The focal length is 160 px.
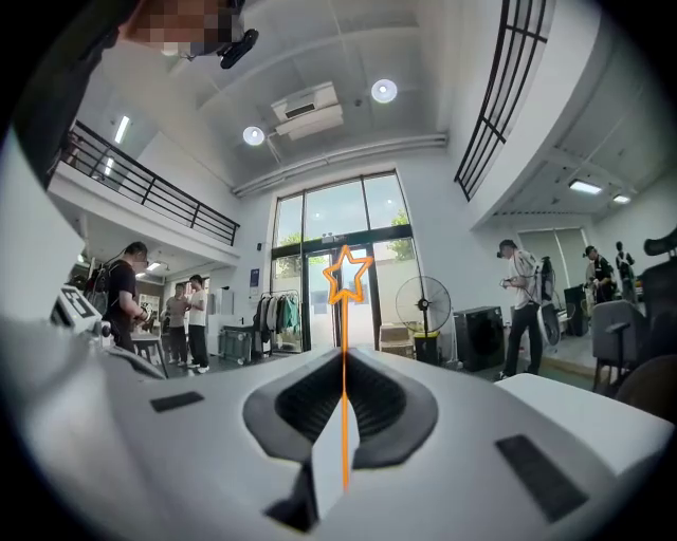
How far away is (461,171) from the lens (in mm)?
2840

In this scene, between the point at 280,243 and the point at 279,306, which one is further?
the point at 280,243

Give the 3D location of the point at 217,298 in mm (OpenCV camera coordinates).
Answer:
(-3370, 807, 3575)

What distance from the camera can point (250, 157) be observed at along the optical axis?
4243 mm

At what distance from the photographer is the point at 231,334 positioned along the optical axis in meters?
3.069

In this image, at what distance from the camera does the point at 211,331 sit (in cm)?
320.7

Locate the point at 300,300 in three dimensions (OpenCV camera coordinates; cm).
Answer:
(-100.6, 76.3, 365.2)

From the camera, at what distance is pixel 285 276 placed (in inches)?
155.86

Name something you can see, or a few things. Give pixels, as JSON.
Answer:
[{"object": "star stick", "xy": [345, 349]}]

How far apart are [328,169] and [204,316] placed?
4600mm

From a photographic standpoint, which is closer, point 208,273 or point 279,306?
point 279,306

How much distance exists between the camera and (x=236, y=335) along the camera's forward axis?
9.903 feet

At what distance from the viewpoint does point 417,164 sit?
11.546ft

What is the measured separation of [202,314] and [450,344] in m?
4.401

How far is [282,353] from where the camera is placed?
11.443 feet

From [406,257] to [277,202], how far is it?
13.522 ft

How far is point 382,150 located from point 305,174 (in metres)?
2.281

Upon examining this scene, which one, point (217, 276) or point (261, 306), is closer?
point (261, 306)
